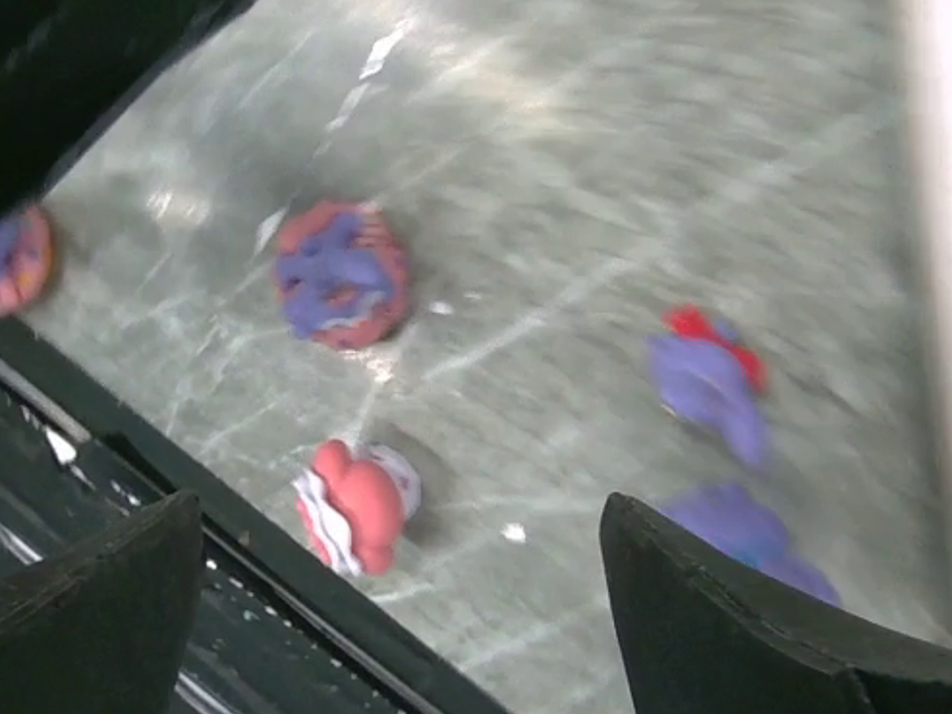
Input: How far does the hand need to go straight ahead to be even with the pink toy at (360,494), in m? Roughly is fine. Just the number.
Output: 0.09
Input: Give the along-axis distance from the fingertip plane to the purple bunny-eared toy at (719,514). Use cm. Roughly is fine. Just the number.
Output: 8
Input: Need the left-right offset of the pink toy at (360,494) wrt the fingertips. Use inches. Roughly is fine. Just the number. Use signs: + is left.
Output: +1
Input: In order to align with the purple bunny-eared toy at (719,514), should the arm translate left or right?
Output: right
